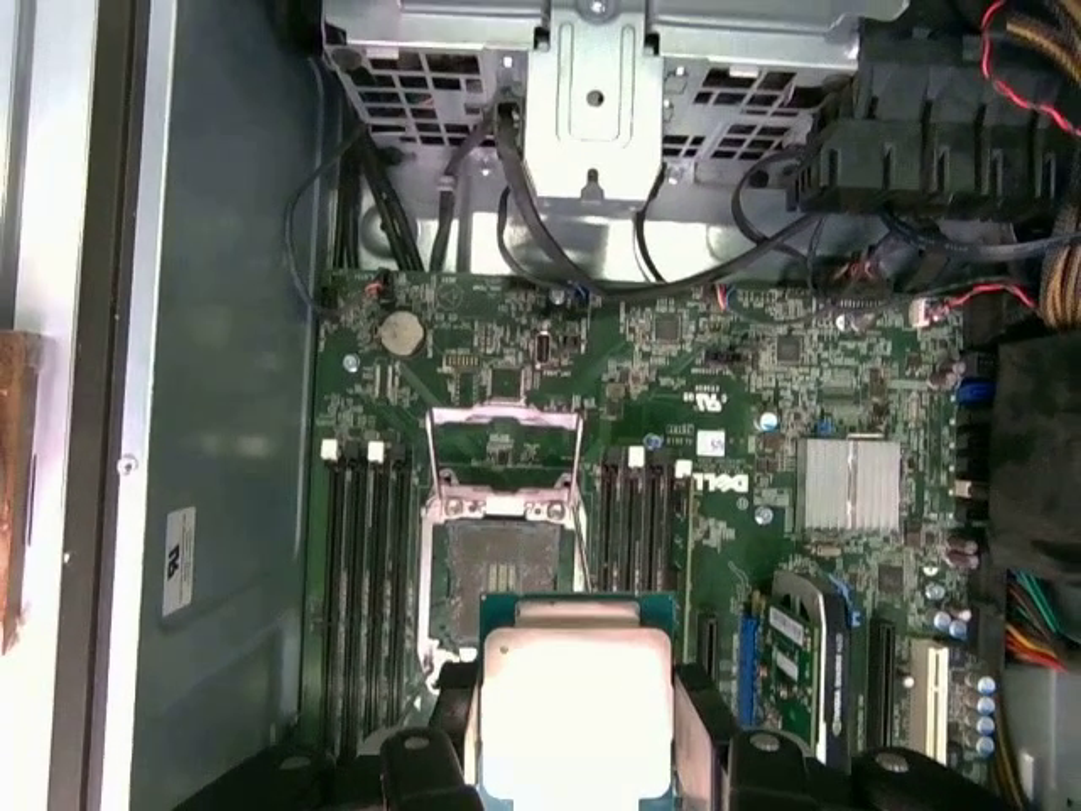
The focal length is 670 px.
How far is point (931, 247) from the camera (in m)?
0.251
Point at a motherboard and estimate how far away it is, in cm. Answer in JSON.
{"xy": [733, 451], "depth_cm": 31.3}
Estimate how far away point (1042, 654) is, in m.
0.277
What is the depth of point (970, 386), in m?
0.308
